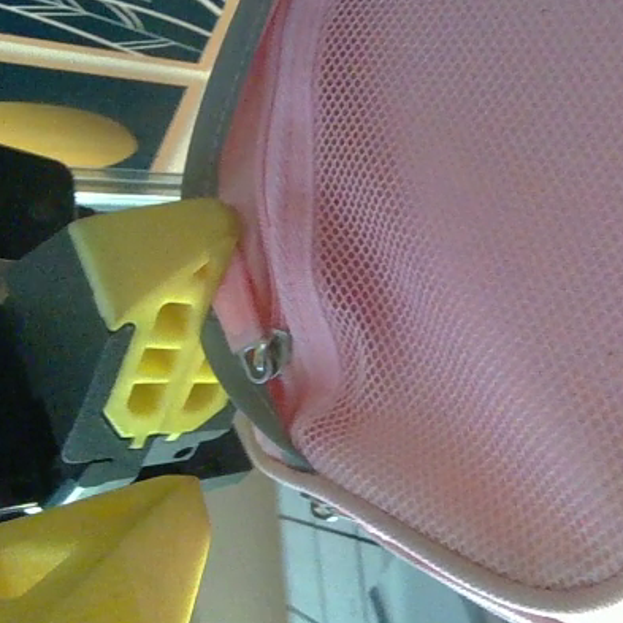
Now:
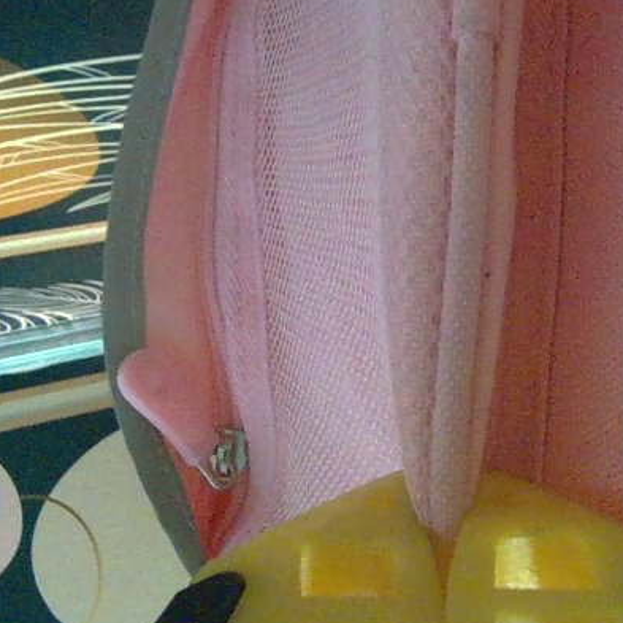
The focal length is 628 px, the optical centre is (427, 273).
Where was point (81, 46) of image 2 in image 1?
out of view
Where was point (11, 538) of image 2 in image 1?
out of view
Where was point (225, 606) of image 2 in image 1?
on the gripper
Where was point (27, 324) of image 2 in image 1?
out of view
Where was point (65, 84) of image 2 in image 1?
out of view
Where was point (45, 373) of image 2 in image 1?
out of view
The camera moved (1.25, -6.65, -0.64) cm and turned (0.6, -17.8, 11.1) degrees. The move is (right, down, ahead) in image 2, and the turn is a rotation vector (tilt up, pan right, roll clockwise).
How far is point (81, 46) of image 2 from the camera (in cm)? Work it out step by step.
Match in image 1: out of view, so can't triangulate
Estimated depth ≈ 34.1 cm
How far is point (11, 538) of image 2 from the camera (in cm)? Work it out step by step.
Match in image 1: out of view, so can't triangulate
Estimated depth ≈ 70.2 cm
